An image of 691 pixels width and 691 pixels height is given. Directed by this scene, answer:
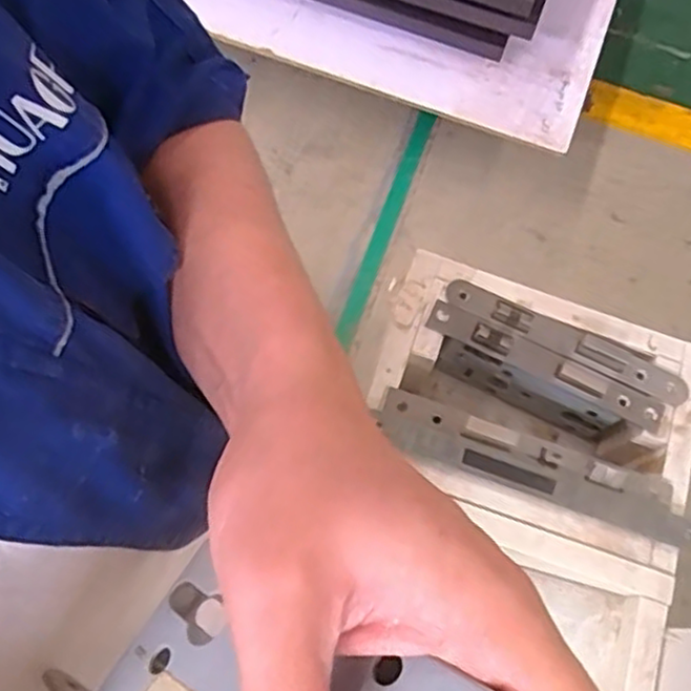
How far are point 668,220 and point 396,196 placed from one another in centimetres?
79.8

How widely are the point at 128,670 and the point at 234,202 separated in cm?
17.6

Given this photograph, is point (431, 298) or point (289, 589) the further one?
point (431, 298)

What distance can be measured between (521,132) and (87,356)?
5.847 ft

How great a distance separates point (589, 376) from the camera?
49.6 centimetres

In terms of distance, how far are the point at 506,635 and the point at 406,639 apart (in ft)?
0.078

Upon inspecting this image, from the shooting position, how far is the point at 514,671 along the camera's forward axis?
0.169 meters

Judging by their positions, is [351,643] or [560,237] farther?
[560,237]

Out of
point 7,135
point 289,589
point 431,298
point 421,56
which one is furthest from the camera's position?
point 421,56

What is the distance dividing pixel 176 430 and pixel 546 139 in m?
1.748

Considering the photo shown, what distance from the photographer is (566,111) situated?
191.7 centimetres

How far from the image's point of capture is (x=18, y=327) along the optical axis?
0.725 feet

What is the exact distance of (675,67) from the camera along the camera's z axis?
226.5 centimetres

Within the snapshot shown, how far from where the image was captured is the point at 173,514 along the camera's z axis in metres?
0.309

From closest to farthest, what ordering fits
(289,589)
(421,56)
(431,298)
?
(289,589), (431,298), (421,56)

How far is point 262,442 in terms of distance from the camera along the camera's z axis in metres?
0.204

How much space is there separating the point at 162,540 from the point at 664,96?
2.379m

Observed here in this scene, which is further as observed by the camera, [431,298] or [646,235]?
[646,235]

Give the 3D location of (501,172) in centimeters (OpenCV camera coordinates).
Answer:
(44.5, -49.3, 209.2)

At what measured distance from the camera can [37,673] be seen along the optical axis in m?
0.268

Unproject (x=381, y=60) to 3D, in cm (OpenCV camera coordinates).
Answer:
(9.6, -75.6, 194.3)

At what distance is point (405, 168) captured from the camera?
6.429 ft

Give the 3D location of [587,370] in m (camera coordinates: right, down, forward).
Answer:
(0.165, 0.017, 0.499)
